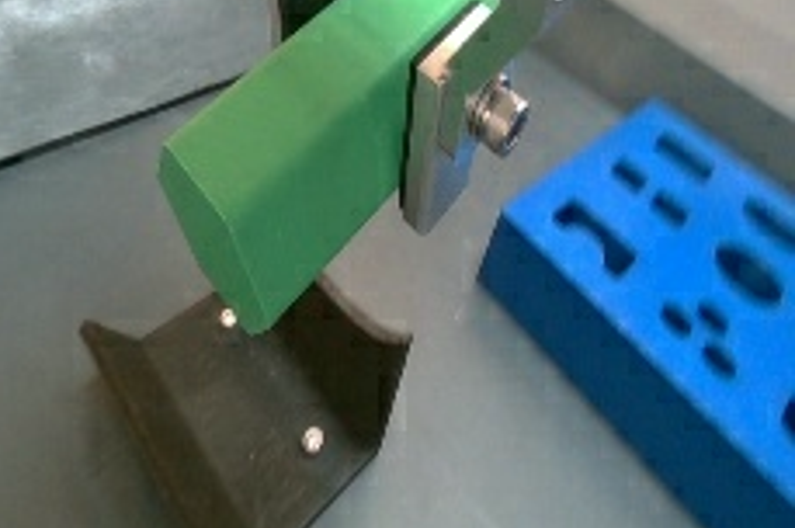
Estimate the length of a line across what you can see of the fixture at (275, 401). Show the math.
True span ≈ 12.5 cm
Endpoints: (143, 465), (413, 337)
Apparent span = √((413 − 143)² + (465 − 337)²) = 299 px
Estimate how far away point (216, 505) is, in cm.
24.4
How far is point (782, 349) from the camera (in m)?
0.319
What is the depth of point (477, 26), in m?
0.124
